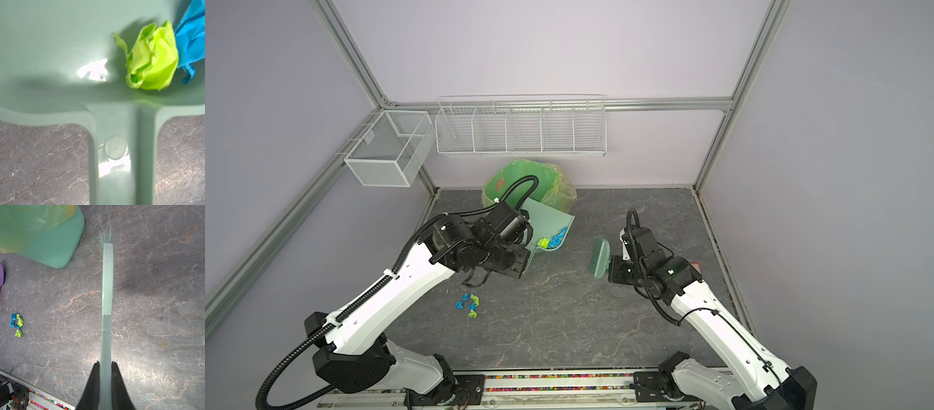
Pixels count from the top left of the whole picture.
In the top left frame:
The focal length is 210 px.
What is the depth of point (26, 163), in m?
0.359
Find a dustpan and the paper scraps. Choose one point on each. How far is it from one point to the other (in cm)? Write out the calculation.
Dustpan: at (30, 18), depth ≈ 9.7 cm
Paper scraps: at (153, 55), depth ≈ 9.8 cm
Difference across the image ≈ 5.9 cm
Depth difference = 9.8 − 9.7 = 0.1 cm
Total distance = √(difference across the image² + depth difference²) = √(5.9² + 0.1²) = 5.9 cm
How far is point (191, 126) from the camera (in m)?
0.362
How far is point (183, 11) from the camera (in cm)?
10.7
